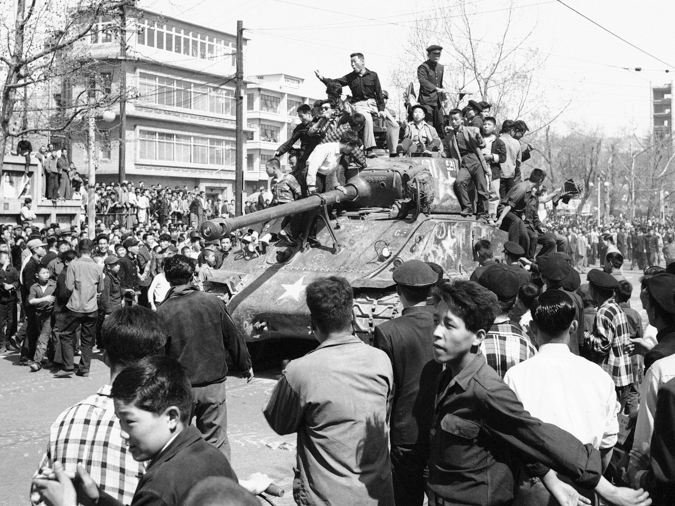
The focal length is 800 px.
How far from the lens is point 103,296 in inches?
482

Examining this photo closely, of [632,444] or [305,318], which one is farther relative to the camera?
[305,318]

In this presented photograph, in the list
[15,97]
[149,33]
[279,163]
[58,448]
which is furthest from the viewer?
[149,33]

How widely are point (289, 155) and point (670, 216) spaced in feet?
214

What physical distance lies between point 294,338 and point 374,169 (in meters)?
2.72

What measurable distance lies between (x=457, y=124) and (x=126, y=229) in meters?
11.9

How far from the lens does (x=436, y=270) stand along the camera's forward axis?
5.33 m

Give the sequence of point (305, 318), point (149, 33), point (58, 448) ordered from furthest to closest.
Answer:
point (149, 33) → point (305, 318) → point (58, 448)

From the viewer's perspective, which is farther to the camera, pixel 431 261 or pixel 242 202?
pixel 242 202

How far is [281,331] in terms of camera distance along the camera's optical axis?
10117mm

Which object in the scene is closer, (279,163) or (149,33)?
(279,163)

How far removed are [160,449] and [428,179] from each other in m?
9.09

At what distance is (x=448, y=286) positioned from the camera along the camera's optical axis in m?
3.94

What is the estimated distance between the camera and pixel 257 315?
10.1 metres

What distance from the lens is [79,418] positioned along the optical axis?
3.38m

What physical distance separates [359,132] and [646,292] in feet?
23.1

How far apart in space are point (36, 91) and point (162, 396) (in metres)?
35.4

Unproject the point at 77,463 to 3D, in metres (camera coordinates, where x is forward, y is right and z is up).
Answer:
(3.33, -1.08, -0.87)

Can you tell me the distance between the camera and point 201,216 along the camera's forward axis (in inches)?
1221

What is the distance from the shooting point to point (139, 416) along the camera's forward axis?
2.77 metres

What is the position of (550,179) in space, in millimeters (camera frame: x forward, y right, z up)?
(47842, 12713, 4377)

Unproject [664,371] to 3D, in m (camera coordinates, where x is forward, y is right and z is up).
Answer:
(3.70, 1.51, -0.55)

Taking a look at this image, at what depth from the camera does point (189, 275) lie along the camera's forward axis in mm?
6121
